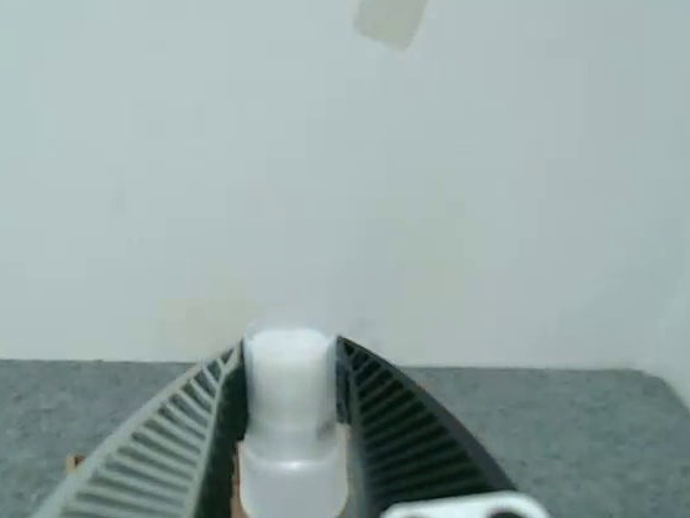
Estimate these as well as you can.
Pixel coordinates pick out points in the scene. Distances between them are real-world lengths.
The distance of the point at (6, 184) from the point at (592, 115) is about 52.4 cm.
Looking at the point at (6, 184) and the point at (592, 115), the camera sits closer to the point at (6, 184).
From where the picture was taken, the point at (549, 10) is about 48.0 cm away.
The point at (99, 402) has a depth from the camera of 42.9 cm.
